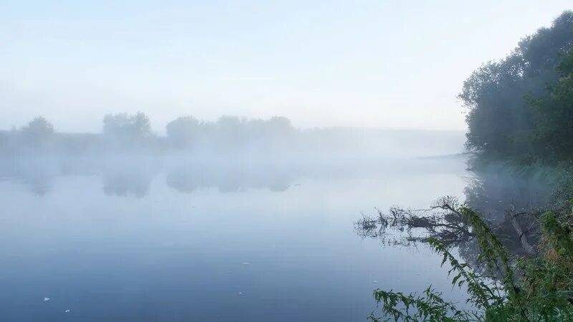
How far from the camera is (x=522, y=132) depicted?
31.2 metres

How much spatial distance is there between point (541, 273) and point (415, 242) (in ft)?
43.0

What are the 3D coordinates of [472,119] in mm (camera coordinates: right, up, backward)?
(18360, 4068, -45500)

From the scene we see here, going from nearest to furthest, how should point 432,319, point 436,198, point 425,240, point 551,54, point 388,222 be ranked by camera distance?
1. point 432,319
2. point 425,240
3. point 388,222
4. point 436,198
5. point 551,54

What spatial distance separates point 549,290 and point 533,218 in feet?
49.0

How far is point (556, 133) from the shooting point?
20312 mm

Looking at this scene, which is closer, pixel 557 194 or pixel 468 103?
pixel 557 194

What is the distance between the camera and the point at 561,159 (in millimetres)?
21031

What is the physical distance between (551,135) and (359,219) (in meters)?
9.26

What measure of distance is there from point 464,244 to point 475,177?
36.9 meters

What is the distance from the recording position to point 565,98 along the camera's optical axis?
60.7 feet

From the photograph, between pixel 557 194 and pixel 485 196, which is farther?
pixel 485 196

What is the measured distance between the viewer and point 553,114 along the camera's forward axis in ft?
65.4

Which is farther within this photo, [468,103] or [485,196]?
[468,103]

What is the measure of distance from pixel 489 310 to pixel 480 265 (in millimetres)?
9380

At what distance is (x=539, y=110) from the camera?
20.9 metres

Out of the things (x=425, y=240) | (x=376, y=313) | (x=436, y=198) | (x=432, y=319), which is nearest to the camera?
(x=432, y=319)

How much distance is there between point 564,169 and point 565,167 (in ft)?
3.03

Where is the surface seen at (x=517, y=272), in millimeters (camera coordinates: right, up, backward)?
(5379, -2594, -10727)

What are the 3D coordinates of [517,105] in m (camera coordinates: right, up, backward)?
(20.25, 4.87, -40.38)

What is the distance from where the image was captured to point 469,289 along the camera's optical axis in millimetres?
4809

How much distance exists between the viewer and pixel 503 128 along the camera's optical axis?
137 feet

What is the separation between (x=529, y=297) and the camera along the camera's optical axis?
4602 millimetres
